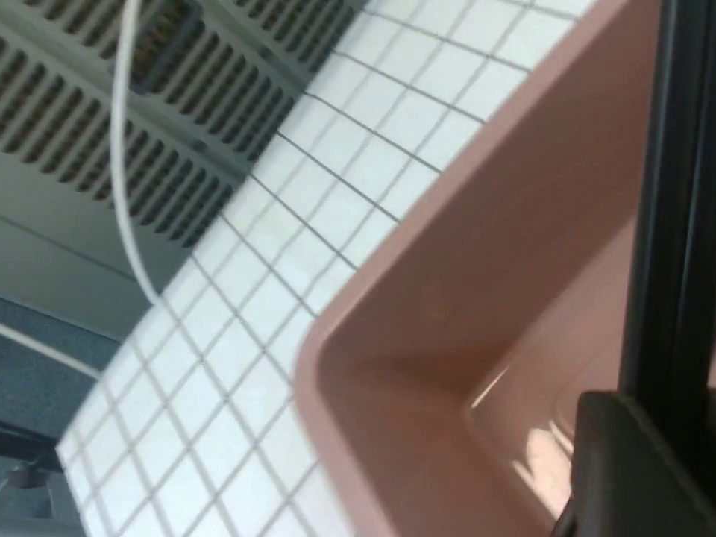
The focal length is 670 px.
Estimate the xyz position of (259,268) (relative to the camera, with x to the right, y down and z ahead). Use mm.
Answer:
(-62, 0, 428)

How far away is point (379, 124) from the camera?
1.345ft

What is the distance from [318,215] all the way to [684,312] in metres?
0.32

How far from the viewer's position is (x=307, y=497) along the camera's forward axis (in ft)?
1.09

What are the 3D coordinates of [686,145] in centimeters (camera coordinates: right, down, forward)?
(4.9, -1.8, 9.9)

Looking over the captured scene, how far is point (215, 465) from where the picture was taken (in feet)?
1.26

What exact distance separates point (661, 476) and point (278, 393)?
0.992ft

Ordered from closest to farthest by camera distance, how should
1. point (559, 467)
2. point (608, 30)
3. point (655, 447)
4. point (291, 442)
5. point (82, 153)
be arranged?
point (655, 447) < point (608, 30) < point (559, 467) < point (291, 442) < point (82, 153)

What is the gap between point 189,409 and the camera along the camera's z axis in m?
0.42

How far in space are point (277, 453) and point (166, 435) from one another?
0.10 meters

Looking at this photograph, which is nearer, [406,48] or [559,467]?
[559,467]

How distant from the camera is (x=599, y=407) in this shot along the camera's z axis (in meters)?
0.11

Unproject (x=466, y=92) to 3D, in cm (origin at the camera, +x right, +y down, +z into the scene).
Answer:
(6.0, -9.7, 37.3)

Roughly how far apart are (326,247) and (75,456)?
0.25 m

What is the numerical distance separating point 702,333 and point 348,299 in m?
0.16

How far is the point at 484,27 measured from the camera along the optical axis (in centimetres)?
38.3

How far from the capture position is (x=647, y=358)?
10.8cm

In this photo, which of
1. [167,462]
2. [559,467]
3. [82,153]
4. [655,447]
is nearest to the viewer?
[655,447]

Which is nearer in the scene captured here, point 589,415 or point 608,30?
point 589,415

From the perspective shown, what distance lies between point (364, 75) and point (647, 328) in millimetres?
359

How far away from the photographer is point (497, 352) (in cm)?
29.6

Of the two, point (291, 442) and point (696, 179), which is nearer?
point (696, 179)

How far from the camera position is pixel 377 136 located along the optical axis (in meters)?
0.41
